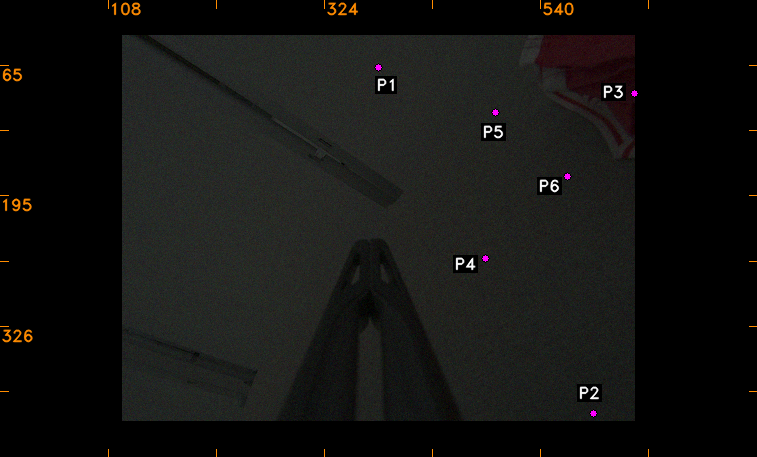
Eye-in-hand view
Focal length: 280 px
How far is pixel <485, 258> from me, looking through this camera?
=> 0.236 metres
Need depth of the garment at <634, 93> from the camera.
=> 0.144 metres
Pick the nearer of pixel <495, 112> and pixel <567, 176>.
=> pixel <567, 176>
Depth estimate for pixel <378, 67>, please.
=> 0.613 metres
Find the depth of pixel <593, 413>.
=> 0.140 metres
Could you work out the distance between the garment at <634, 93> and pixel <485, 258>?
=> 0.138 metres
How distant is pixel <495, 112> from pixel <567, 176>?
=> 0.160 metres
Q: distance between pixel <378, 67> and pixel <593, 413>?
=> 0.657 metres
